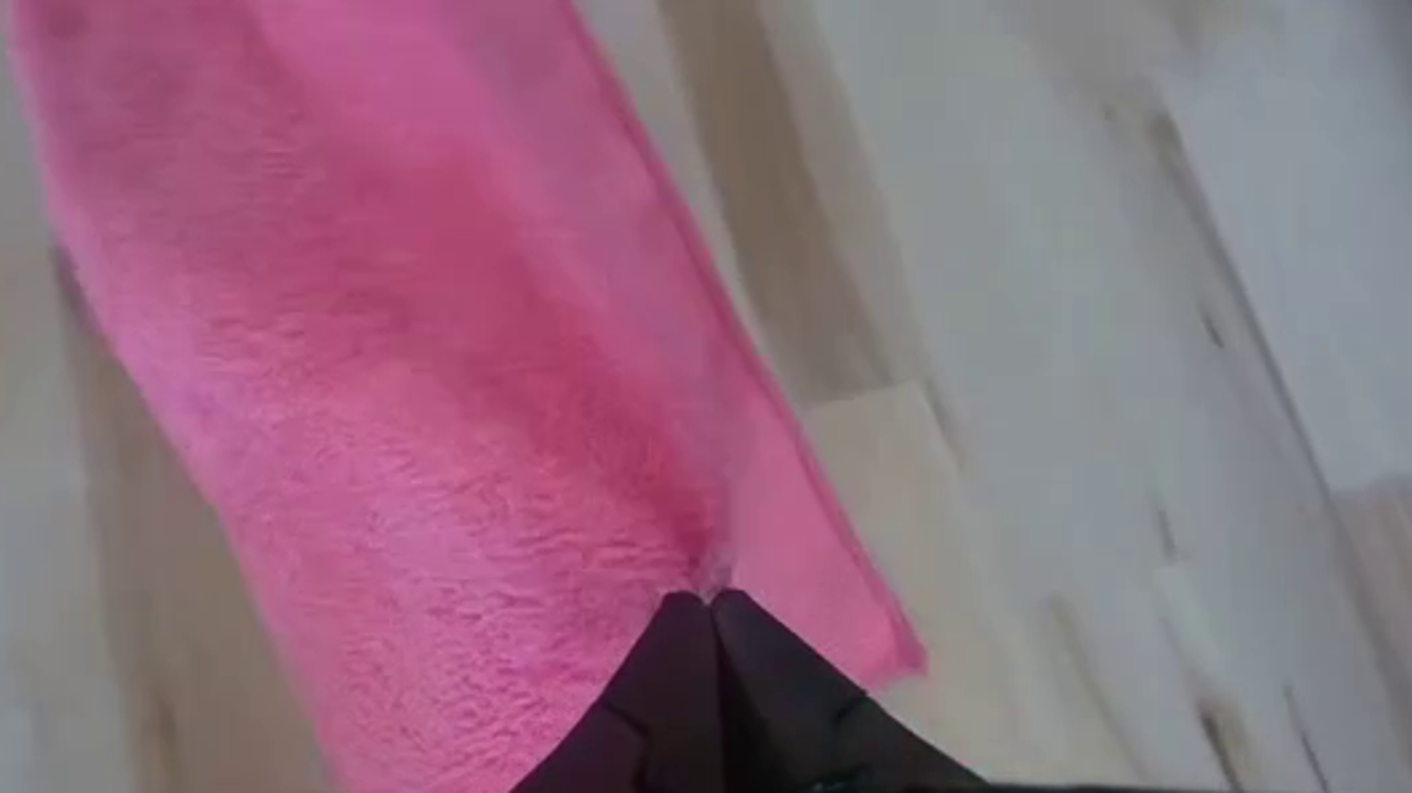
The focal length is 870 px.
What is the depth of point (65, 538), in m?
0.213
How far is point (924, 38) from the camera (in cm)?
24.5
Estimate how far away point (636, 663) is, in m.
0.083
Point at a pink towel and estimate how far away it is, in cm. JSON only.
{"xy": [409, 303], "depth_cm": 20.7}
